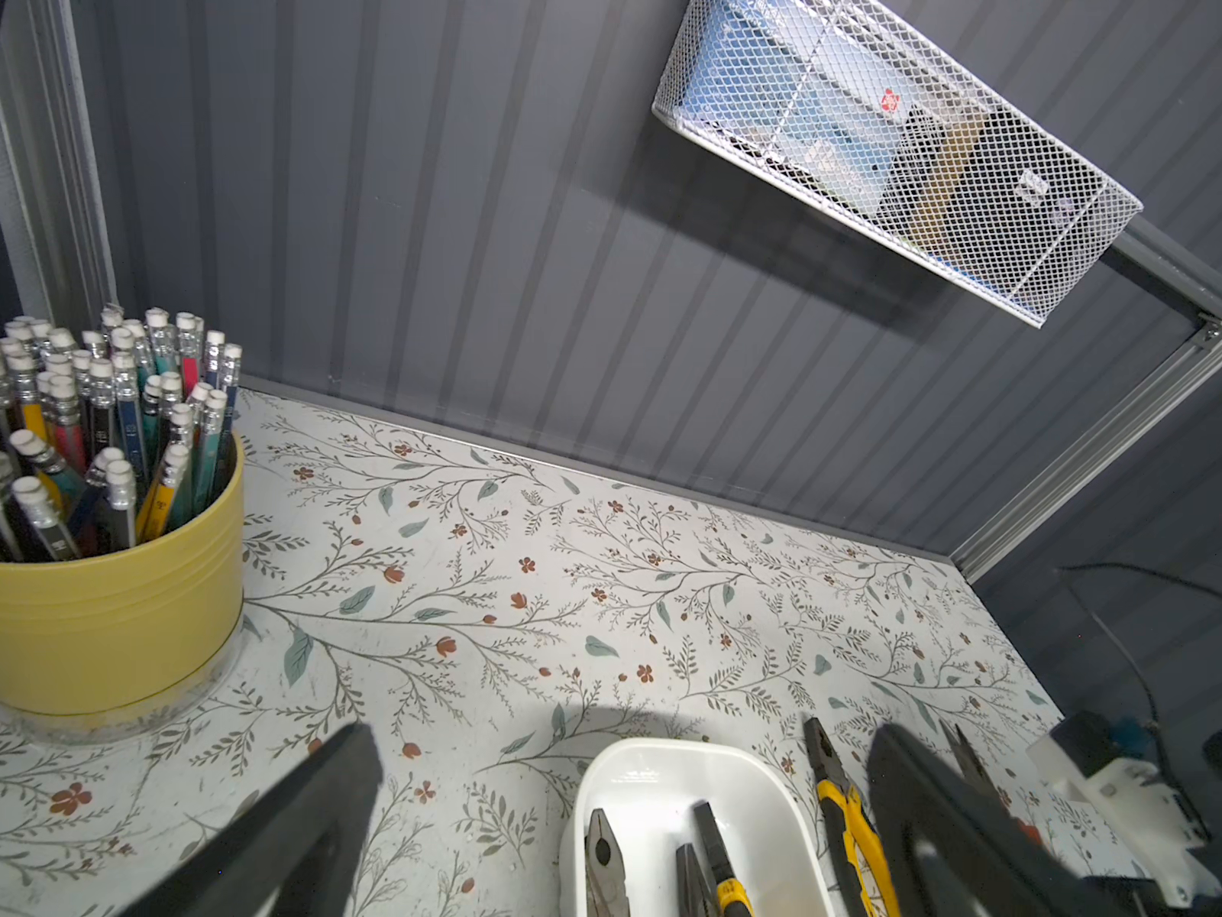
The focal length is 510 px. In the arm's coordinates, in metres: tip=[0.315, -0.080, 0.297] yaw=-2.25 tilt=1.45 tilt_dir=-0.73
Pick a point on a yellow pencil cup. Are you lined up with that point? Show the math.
Yellow pencil cup: at (98, 644)
Spot straight below the gripper: below the picture
Gap right in the picture ≈ -0.173 m
Gap up in the picture ≈ 0.094 m
Picture right, in the arm's axes = (cos(yaw), sin(yaw)) = (cos(-2.25), sin(-2.25)) = (-0.628, -0.778)
Picture up, in the arm's axes = (-sin(yaw), cos(yaw)) = (0.778, -0.628)
Move = gap right × picture right + gap up × picture up = -0.173 × (-0.628, -0.778) + 0.094 × (0.778, -0.628) = (0.182, 0.076) m
Goal = tip + move = (0.315, -0.080) + (0.182, 0.076) = (0.497, -0.004) m
Distance to move = √(0.182² + 0.076²) = 0.197 m
Lined up (within 0.02 m)? 0.197 ≥ 0.02, so no
